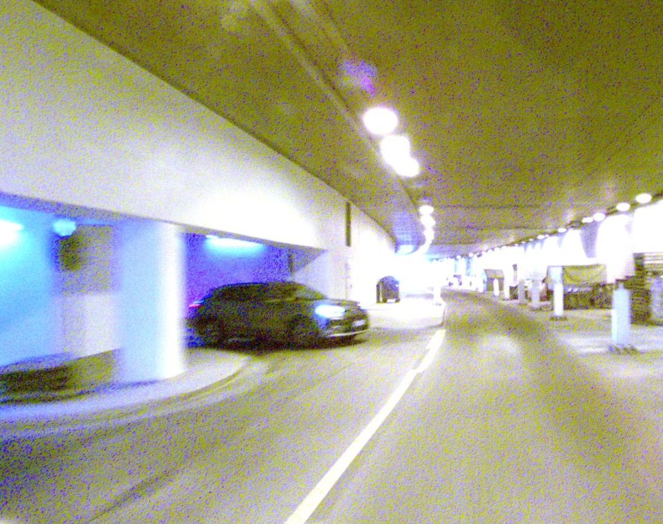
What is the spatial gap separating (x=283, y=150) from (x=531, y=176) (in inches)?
269

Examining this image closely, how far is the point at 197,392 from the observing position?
8909 mm

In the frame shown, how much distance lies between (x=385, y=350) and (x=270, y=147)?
16.3 feet

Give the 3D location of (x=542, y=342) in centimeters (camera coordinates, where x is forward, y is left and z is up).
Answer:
(1241, -496, -188)

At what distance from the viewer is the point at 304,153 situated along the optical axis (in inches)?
518

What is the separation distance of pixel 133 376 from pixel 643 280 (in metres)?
13.5

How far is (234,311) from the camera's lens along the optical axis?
1435 centimetres

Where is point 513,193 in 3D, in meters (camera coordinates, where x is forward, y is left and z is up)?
(18.88, -6.36, 2.44)

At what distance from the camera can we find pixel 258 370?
11.5m

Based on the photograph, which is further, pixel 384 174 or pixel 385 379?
pixel 384 174

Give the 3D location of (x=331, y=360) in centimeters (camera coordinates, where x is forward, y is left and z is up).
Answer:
(1198, -14, -201)

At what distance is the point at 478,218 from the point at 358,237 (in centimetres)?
735

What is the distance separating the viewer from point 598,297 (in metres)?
20.6

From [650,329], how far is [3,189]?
43.9 feet

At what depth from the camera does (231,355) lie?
45.9 feet

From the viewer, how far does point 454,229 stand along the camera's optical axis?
34.2 meters

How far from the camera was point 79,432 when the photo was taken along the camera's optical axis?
752cm

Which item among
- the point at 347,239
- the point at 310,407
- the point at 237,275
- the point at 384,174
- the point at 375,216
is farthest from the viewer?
the point at 375,216

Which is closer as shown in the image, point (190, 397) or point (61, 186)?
point (61, 186)

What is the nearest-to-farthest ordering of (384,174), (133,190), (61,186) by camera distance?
(61,186), (133,190), (384,174)

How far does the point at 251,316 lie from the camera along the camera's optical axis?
14.1 meters

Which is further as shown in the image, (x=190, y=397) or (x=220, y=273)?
(x=220, y=273)

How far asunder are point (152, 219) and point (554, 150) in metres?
8.09
